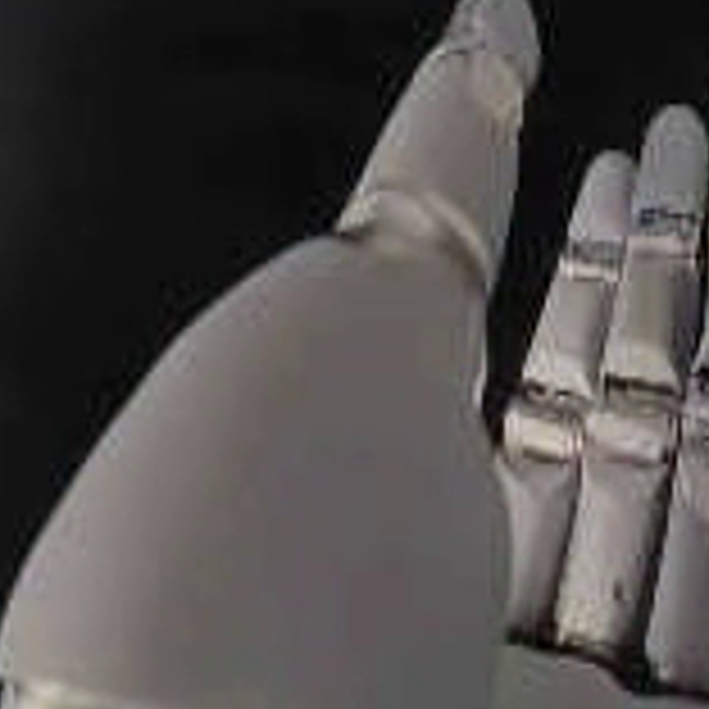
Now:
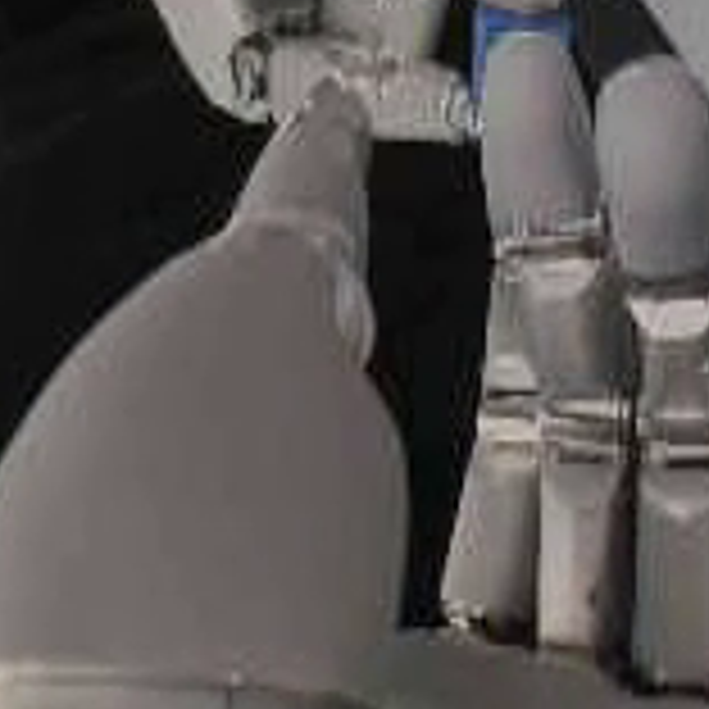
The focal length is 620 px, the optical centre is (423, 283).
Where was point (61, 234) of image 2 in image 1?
out of view
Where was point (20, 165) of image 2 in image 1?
out of view
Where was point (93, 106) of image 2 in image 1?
out of view
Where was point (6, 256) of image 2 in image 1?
out of view
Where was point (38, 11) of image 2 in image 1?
out of view
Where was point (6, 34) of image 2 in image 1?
out of view
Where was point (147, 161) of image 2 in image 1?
out of view
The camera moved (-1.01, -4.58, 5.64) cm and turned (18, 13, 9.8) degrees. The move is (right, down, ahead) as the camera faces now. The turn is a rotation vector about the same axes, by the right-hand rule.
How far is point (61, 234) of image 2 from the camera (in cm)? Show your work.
Same point in image 1: out of view, so can't triangulate
Depth ≈ 97.5 cm
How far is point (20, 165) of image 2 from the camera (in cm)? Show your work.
Same point in image 1: out of view, so can't triangulate
Depth ≈ 110.3 cm
